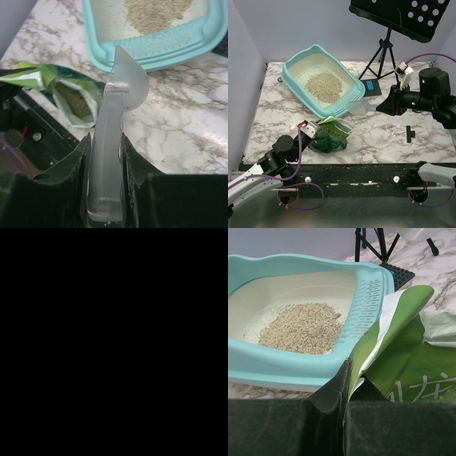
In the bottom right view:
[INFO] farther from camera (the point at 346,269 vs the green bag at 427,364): The point at 346,269
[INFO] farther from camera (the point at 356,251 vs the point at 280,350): The point at 356,251
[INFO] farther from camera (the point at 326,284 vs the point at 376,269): The point at 326,284
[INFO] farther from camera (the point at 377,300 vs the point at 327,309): The point at 327,309
